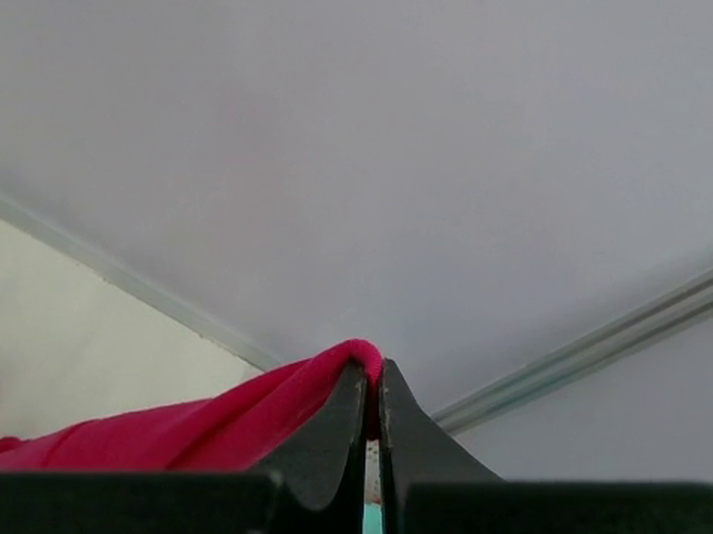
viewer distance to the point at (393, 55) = 49 cm.
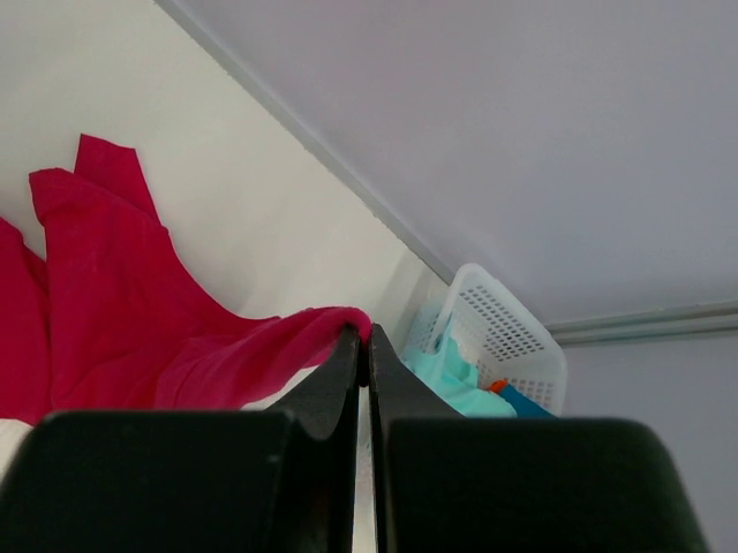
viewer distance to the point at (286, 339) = 17 cm.
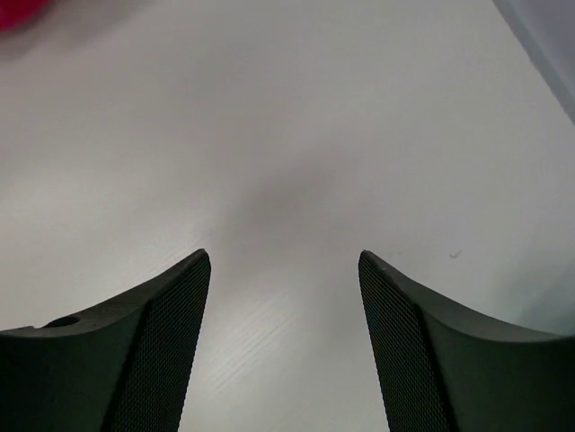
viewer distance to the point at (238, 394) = 32 cm.
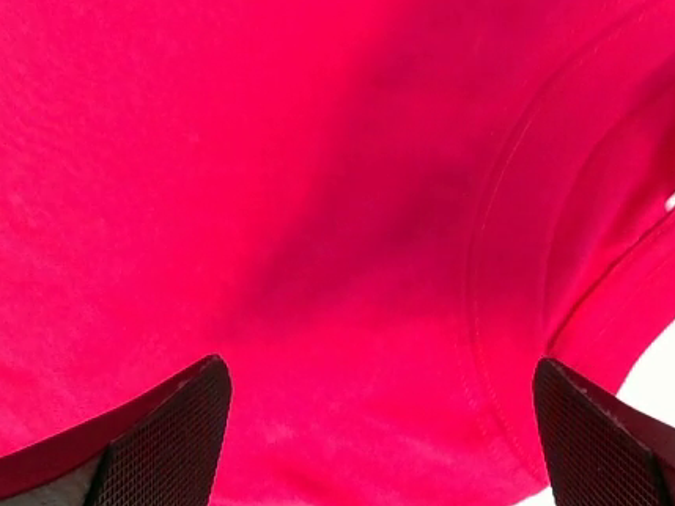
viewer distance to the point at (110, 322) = 17 cm.
